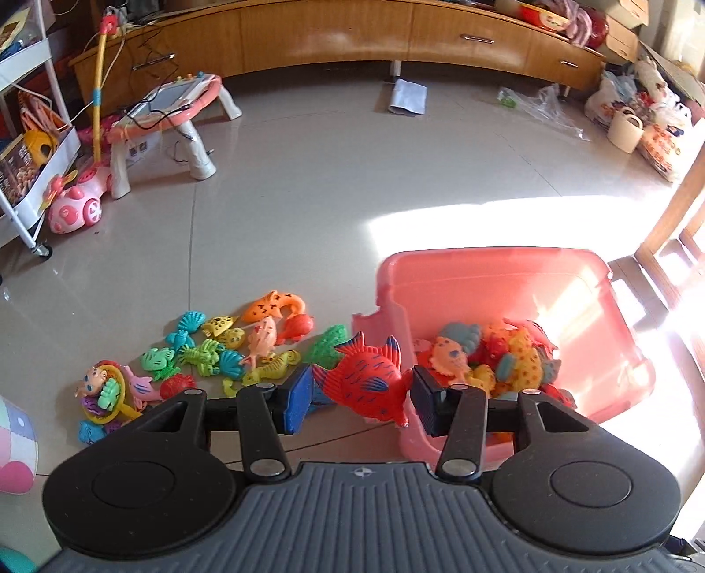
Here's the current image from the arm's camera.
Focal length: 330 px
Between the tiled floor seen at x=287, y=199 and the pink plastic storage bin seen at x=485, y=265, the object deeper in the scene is the tiled floor.
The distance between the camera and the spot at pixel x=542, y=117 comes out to 91.6 cm.
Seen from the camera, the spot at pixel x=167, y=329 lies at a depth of 39.7 cm.
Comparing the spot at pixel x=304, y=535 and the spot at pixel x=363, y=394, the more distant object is the spot at pixel x=363, y=394.
